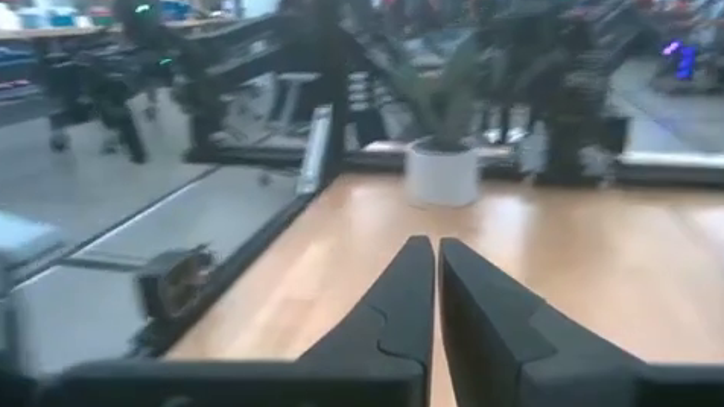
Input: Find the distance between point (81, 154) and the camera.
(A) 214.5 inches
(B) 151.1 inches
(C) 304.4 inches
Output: B
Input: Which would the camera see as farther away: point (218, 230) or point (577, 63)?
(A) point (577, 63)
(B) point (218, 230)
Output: B
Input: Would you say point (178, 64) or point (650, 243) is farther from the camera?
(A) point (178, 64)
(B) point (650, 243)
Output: A
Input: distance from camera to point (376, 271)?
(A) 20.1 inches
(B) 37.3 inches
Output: A
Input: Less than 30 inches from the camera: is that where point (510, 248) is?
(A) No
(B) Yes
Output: B
